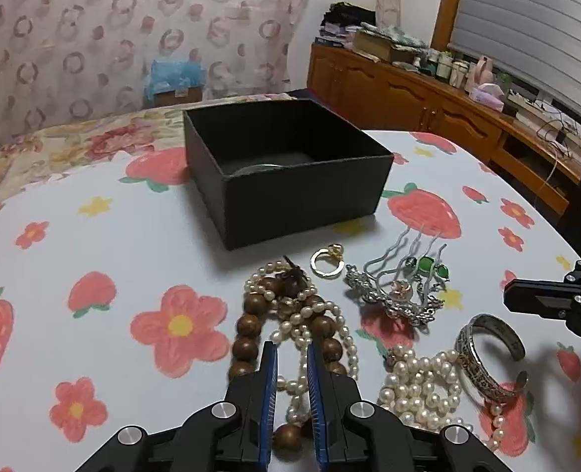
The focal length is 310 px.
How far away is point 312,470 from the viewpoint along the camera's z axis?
106mm

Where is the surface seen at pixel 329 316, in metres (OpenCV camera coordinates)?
(0.021, 0.044, 0.162)

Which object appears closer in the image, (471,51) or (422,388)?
(422,388)

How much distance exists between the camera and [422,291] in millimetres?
191

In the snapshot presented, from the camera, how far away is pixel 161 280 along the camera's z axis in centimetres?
17.7

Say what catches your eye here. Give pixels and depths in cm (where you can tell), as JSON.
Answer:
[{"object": "gold ring", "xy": [326, 262]}, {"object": "strawberry-print table", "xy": [43, 284], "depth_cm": 15.9}, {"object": "black box", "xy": [287, 169], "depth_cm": 17.8}]

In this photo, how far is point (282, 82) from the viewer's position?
2.053 metres

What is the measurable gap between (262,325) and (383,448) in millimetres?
111

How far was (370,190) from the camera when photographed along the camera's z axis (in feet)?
0.740

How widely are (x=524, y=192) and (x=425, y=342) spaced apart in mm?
1279

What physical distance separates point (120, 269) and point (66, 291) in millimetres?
42

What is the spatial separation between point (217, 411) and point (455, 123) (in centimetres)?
151.4

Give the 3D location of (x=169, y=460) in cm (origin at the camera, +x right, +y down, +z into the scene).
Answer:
(-3.2, 5.6, 5.8)

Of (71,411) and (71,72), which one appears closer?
(71,411)

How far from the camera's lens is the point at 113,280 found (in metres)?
0.171

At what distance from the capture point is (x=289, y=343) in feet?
0.509

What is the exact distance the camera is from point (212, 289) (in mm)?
176

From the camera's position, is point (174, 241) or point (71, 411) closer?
point (71, 411)
